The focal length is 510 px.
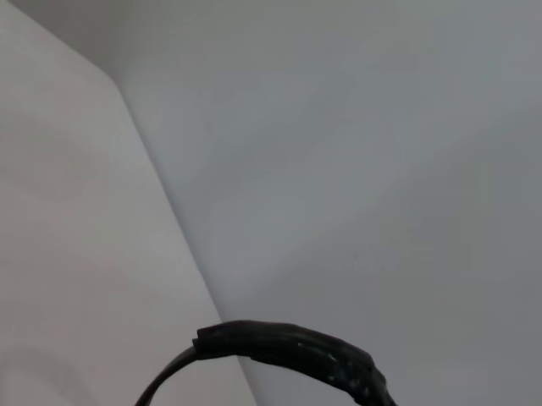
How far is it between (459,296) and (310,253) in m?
0.151

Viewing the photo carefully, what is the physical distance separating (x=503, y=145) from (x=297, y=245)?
0.217m

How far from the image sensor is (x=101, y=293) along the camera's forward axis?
0.400 metres

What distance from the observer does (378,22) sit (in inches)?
21.94

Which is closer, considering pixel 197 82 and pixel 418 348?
pixel 418 348

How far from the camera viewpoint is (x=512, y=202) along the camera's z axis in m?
0.440

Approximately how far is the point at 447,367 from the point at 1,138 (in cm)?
41.5

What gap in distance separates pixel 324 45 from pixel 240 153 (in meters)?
0.157

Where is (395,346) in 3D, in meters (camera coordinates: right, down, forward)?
(0.105, 0.127, 0.459)

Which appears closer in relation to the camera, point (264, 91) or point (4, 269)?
point (4, 269)

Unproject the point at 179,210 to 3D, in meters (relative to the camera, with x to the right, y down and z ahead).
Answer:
(-0.120, 0.007, 0.633)

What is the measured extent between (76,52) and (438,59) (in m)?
0.485

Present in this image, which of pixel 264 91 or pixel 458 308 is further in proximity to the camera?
pixel 264 91

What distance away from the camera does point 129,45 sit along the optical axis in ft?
2.549

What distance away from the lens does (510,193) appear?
1.454 feet

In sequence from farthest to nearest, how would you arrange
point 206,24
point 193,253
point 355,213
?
point 206,24 → point 193,253 → point 355,213

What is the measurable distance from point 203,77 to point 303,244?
0.282 m

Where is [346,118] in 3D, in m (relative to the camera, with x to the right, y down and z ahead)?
(0.075, -0.091, 0.547)

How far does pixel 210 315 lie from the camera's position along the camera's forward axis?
0.531 meters

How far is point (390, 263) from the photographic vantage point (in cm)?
48.1

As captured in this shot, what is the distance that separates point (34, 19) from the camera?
2.282ft

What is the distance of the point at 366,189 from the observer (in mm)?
514

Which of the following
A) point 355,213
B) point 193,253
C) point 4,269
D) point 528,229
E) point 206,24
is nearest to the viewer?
point 4,269
